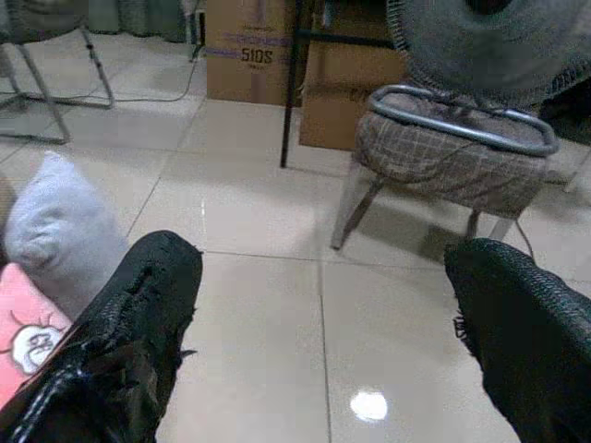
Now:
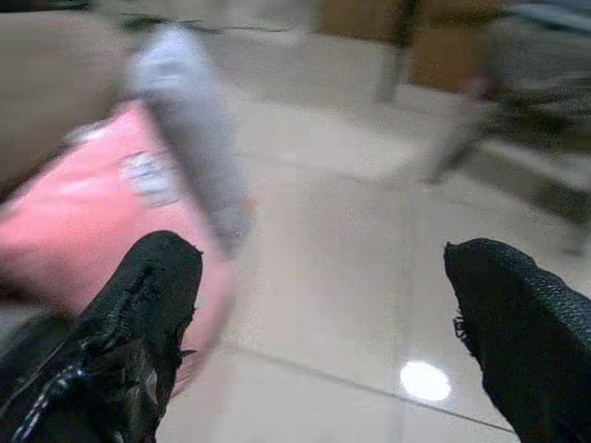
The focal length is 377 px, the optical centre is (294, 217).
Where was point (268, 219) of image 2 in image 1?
hidden
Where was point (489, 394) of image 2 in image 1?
on the gripper
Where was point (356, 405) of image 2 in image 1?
out of view
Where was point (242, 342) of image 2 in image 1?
out of view
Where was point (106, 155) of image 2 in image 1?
out of view
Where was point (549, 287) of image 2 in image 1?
on the gripper
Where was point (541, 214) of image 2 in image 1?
[429, 263]
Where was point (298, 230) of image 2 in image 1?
[215, 321]
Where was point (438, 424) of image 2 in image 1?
out of view
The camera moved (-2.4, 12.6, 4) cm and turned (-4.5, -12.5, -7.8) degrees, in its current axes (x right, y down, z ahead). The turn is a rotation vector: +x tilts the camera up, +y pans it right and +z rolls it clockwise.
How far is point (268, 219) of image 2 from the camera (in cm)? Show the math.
Match in image 1: hidden, so can't triangulate
Depth by eye ≈ 88.3 cm
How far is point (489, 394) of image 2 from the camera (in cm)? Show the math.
Match in image 1: it moves with the camera, so can't triangulate
Depth by eye ≈ 8.4 cm
